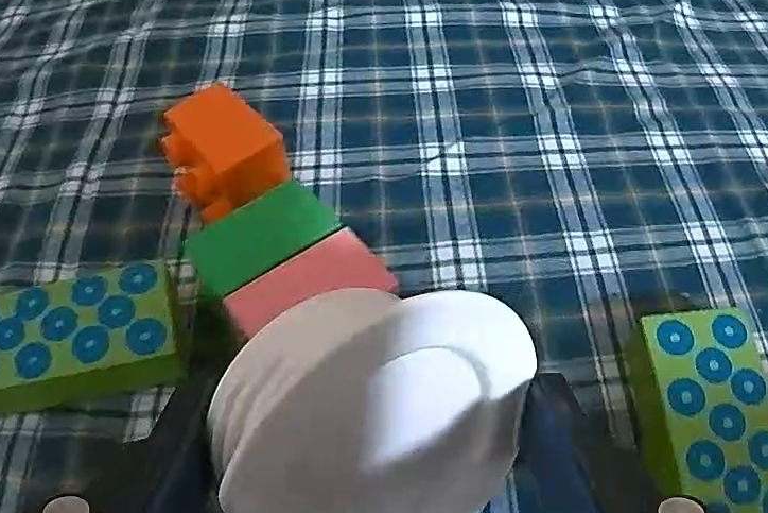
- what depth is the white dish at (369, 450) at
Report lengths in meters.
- 0.095 m
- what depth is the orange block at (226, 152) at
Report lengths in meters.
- 0.164 m
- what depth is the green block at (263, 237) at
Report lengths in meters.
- 0.145 m
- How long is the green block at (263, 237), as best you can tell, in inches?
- 1.3 in
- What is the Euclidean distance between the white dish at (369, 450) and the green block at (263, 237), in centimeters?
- 6.3 cm
